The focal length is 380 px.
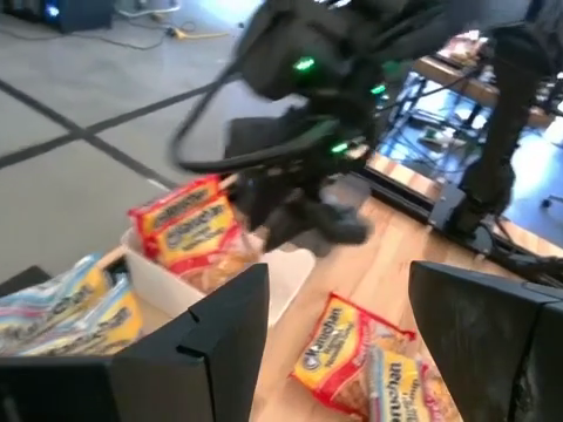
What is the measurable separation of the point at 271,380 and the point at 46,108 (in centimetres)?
221.6

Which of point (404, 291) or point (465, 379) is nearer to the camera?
point (465, 379)

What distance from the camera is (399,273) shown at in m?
0.62

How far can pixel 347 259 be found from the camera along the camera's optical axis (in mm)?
613

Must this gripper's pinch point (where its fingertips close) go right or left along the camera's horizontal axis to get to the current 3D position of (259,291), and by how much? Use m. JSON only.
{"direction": "left", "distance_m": 0.022}

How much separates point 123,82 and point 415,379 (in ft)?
8.67

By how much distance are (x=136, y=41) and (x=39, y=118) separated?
54.85 inches

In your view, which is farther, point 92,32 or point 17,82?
point 92,32

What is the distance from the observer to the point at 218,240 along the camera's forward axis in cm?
47.3

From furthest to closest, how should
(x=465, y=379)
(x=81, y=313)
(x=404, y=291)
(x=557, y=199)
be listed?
(x=557, y=199), (x=404, y=291), (x=81, y=313), (x=465, y=379)

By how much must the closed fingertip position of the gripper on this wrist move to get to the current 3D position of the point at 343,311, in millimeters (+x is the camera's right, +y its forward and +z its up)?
(62, 370, -108)

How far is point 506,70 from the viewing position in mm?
472

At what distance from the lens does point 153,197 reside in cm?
179.5

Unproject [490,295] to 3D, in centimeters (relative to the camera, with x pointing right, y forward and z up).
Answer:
(4.0, 6.9, -1.6)

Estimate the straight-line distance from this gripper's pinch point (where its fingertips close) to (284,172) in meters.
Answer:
0.23

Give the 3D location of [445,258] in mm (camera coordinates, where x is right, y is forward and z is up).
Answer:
(301, 679, -87)

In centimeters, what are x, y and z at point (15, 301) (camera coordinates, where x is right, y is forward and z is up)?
(-21.8, 32.2, -7.5)

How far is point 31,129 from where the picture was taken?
1944mm

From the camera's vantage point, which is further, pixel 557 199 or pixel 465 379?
pixel 557 199

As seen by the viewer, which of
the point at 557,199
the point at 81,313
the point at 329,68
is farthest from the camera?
the point at 557,199

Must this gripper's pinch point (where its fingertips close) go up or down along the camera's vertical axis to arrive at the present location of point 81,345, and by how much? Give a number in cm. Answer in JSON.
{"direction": "down", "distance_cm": 9.0}

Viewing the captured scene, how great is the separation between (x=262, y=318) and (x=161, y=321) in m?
0.40

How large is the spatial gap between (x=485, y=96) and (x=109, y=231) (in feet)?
5.81

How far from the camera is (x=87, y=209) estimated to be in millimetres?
1639

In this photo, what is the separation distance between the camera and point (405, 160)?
7.940 ft

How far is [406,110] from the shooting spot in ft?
8.98

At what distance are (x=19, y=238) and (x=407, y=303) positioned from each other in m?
1.46
